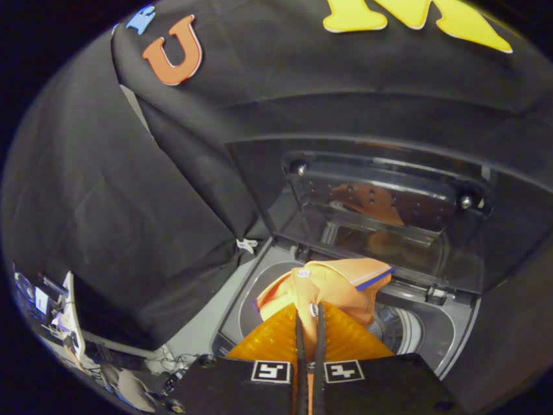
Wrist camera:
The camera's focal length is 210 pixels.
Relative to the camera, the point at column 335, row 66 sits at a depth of 32 centimeters.
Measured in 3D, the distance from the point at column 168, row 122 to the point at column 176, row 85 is 19 centimeters.
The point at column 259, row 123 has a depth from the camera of 56 centimeters.
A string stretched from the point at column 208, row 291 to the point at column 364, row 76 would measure 131 centimeters.
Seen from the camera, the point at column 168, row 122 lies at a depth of 67 centimeters.
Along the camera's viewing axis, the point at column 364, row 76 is 31 centimeters out.
